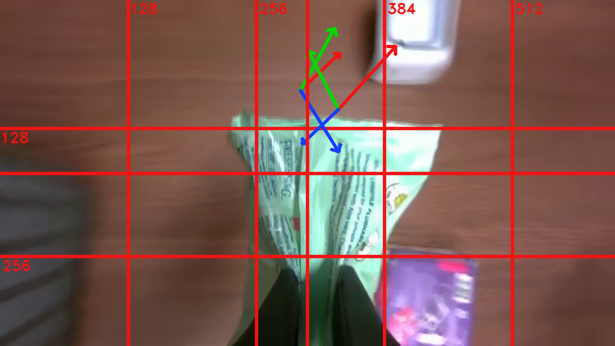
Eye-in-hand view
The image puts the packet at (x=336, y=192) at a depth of 100 millimetres.
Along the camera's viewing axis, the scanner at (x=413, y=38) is 397 millimetres out.
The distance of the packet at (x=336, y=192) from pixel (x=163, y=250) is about 366 millimetres.
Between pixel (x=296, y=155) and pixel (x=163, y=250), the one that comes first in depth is pixel (x=296, y=155).
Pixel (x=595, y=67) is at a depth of 514 millimetres.
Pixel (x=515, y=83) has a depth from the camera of 491 millimetres.
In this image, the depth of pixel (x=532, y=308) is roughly 459 millimetres.
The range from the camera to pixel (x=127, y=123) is 404 millimetres.
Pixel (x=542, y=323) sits 459 millimetres from the camera.
